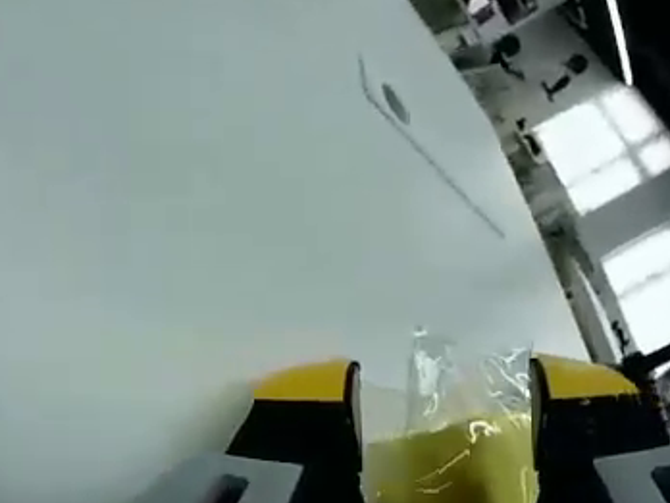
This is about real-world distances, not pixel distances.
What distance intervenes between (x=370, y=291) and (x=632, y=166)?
18.545 ft

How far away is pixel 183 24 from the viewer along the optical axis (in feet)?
0.465

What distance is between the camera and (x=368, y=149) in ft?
0.832

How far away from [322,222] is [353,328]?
0.155 ft

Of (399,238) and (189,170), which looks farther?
(399,238)

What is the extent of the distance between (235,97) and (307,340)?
0.323 feet

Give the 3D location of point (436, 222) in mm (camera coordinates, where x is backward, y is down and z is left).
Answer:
(-300, -21, -76)

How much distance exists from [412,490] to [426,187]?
10.08 inches

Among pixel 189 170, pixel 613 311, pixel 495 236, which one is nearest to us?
pixel 189 170

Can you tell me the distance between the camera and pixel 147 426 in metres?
0.081

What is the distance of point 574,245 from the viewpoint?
4.323 meters

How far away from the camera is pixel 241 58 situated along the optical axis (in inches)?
6.69

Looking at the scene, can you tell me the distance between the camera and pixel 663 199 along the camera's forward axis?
3.849 meters

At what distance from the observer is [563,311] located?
0.665 m

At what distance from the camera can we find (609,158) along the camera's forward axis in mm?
4442

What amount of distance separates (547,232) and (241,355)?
5.183m

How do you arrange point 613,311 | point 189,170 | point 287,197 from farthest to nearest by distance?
1. point 613,311
2. point 287,197
3. point 189,170

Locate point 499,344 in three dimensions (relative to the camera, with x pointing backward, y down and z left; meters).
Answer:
(-0.299, 0.077, -0.125)

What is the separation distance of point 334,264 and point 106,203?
9.8 centimetres

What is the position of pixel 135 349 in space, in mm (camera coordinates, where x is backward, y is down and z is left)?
(-88, 25, 49)

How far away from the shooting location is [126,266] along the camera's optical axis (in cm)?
9.4

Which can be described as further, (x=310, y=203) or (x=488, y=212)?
(x=488, y=212)

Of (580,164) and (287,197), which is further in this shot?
(580,164)
